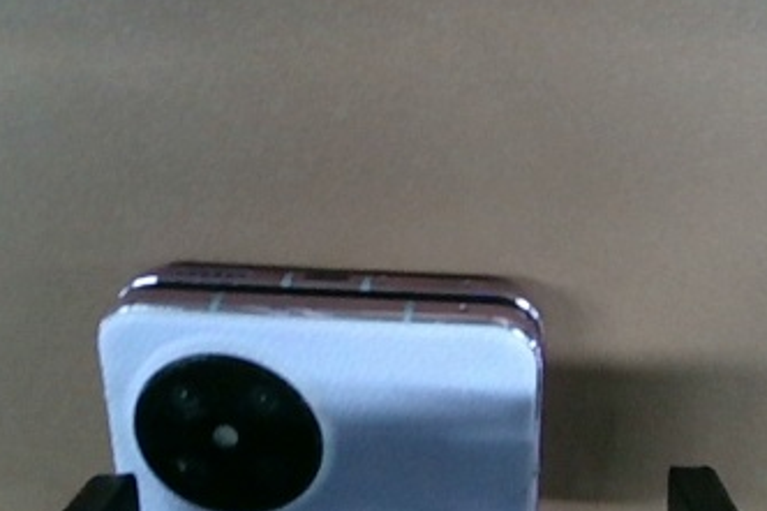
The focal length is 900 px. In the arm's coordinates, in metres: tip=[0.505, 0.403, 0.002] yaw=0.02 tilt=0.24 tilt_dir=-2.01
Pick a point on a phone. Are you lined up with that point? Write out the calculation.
Phone: at (329, 502)
Going straight down, the gripper lands at: (406, 486)
Offset right in the picture ~ -0.010 m
Offset up in the picture ~ 0.008 m
Picture right, in the arm's axes = (cos(yaw), sin(yaw)) = (cos(0.02), sin(0.02)) = (1.000, 0.020)
Picture up, in the arm's axes = (-sin(yaw), cos(yaw)) = (-0.020, 1.000)
Move = offset right * picture right + offset up * picture up = -0.010 * (1.000, 0.020) + 0.008 * (-0.020, 1.000) = (-0.010, 0.008) m
Target = tip + move = (0.505, 0.403) + (-0.010, 0.008) = (0.495, 0.411) m
Distance to move = sqrt((-0.010)**2 + 0.008**2) = 0.013 m
Lined up (within 0.02 m)? 0.013 < 0.02, so yes
